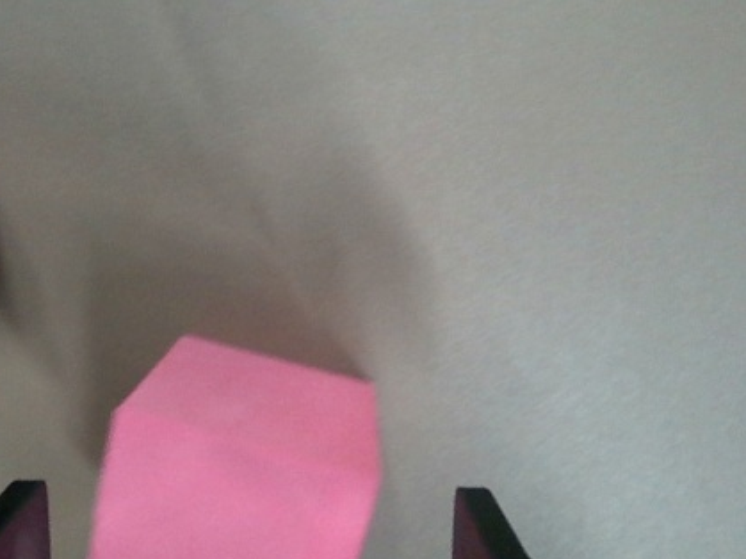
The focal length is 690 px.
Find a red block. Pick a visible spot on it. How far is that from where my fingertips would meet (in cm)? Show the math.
Where the fingertips would meet: at (252, 523), depth ~ 16.4 cm
Red block: at (228, 522), depth ~ 14.1 cm
Ahead = object depth - fingertip depth = 14.1 - 16.4 = -2.3 cm
Right of the fingertips ~ -0.3 cm
Down from the fingertips ~ -0.9 cm
Total distance = sqrt(ahead**2 + right**2 + down**2) = sqrt((-2.3)**2 + (-0.3)**2 + (-0.9)**2) = 2.5 cm
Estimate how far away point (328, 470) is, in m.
0.139
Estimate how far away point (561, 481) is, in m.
0.206
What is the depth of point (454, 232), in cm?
19.5
